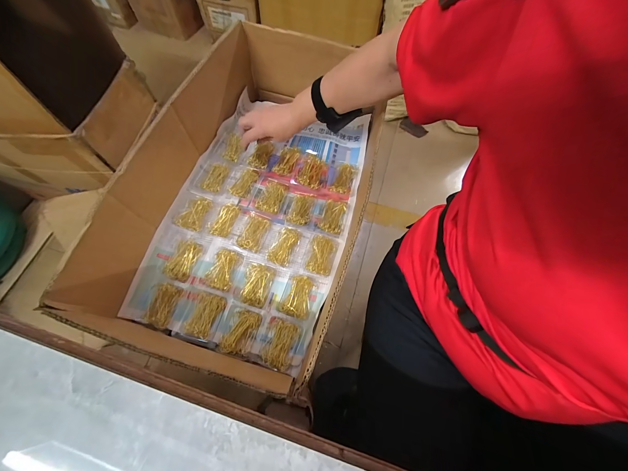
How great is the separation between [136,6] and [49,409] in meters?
2.517

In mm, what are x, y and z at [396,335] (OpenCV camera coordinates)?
(118, 143, 380)

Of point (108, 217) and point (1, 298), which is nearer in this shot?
point (108, 217)

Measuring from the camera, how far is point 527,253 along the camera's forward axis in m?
0.187

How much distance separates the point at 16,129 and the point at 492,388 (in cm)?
121.0

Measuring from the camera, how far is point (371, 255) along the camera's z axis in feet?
3.627

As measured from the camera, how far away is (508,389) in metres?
0.305

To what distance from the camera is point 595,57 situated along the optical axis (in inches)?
5.41

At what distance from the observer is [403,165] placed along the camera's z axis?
1.284m

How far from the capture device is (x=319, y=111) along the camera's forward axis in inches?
17.64

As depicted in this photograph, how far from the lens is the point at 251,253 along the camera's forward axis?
0.501m

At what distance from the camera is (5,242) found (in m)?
1.057

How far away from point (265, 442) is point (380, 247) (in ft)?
3.208

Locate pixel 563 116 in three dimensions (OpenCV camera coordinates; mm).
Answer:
(145, -69, 153)

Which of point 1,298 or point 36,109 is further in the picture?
point 1,298

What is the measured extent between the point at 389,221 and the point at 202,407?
1038 millimetres

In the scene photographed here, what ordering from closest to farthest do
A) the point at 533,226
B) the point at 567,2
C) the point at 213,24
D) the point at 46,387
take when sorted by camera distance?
the point at 567,2 → the point at 533,226 → the point at 46,387 → the point at 213,24

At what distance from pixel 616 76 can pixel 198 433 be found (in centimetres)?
34.6

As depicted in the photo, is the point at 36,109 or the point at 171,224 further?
the point at 36,109

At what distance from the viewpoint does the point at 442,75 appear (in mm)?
234

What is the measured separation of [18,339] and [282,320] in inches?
12.09

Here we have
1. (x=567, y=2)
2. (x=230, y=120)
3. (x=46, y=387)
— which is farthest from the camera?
(x=230, y=120)

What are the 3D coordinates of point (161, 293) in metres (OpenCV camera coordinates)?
(-0.267, 0.102, 0.464)
